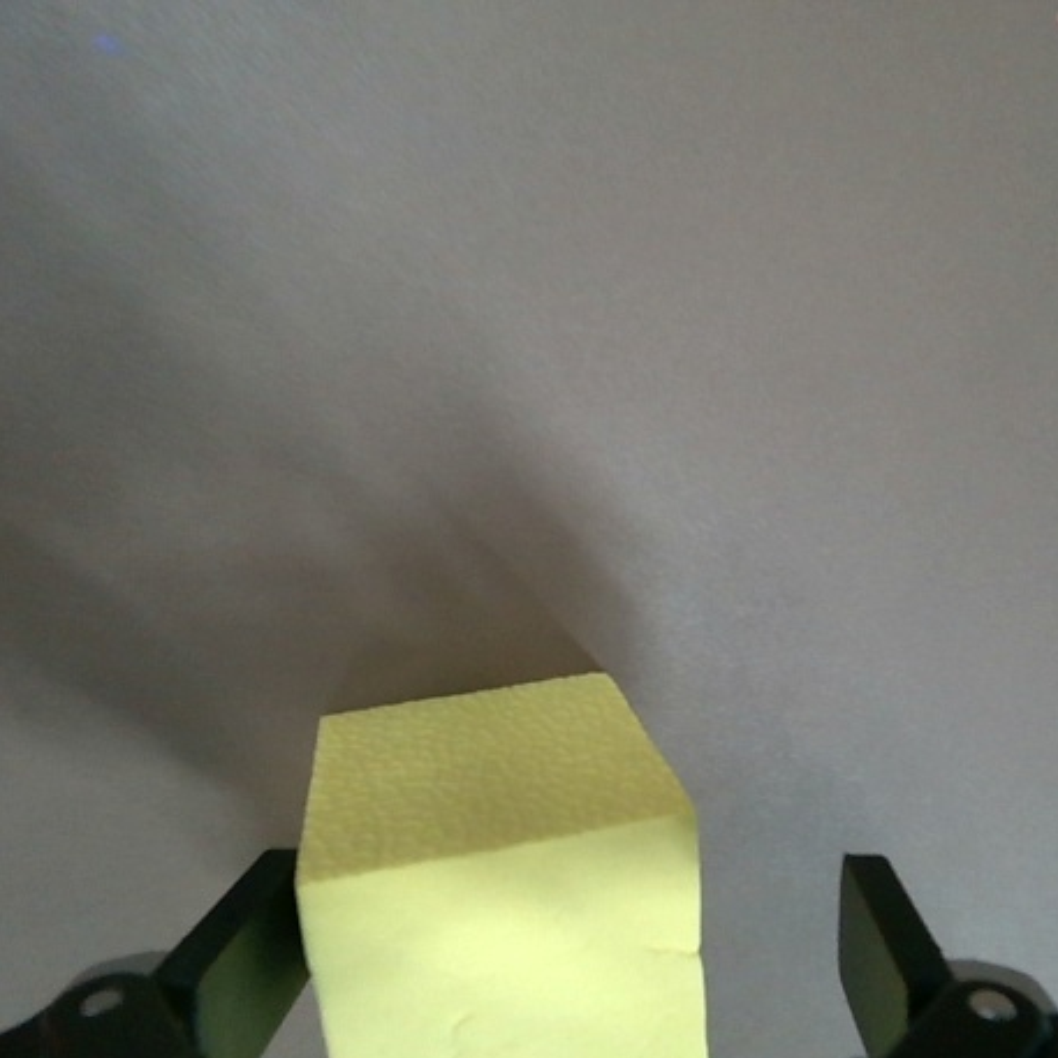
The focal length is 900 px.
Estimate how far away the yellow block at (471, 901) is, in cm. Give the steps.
Physical span: about 5.5 cm
Edge pixels: (302, 910), (697, 890)
Apparent span = sqrt((697 - 302)^2 + (910 - 890)^2) = 396 px
Depth = focal length * physical span / apparent span = 900 * 5.5 / 396 = 12.5 cm
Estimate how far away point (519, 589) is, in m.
0.185
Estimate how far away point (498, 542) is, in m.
0.182
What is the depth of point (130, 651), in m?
0.169
